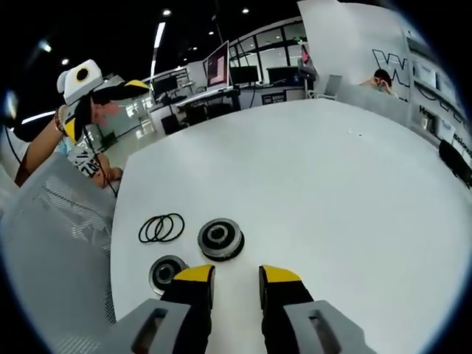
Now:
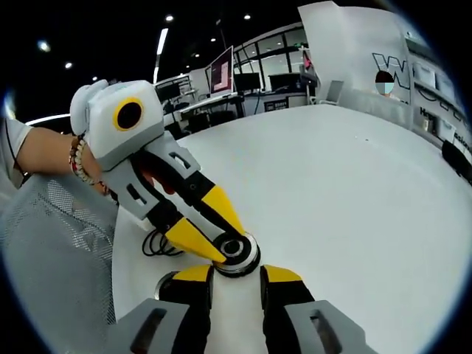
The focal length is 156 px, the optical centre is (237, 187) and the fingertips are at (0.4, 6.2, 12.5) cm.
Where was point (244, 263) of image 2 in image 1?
[228, 247]
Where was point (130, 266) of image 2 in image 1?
[128, 254]
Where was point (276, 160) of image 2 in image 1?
[268, 153]
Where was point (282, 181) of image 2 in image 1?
[273, 173]
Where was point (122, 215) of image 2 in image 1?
[120, 205]
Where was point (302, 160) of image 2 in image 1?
[293, 153]
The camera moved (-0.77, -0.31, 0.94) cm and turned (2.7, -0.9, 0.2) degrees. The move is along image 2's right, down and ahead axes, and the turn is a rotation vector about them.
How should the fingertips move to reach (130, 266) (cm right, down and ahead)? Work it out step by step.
Match in image 1: (128, 254)
Lens distortion: too large to triangulate
Depth by eye ≈ 13.5 cm
Right of the camera ≈ -12.6 cm
Down from the camera ≈ 9.3 cm
From the fingertips = (right, down, depth) − fingertips = (-12.6, 9.3, 13.5) − (0.4, 6.2, 12.5) = (-13.0, 3.1, 1.0) cm
Would closing now pinch that exact spot? no
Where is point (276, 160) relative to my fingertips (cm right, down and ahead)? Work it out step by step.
Match in image 1: (268, 153)
Lens distortion: small
With the camera's turn undone = (268, 153) rotated by (-2.7, 0.9, -0.2) degrees = (270, 160)
Parallax in x = 270 − 276 = -6 px, too small to triangulate
Depth by eye ≈ 27.0 cm
Right of the camera ≈ 6.9 cm
Down from the camera ≈ -4.9 cm
From the fingertips = (right, down, depth) − fingertips = (6.9, -4.9, 27.0) − (0.4, 6.2, 12.5) = (6.5, -11.1, 14.5) cm
Would closing now pinch that exact spot? no
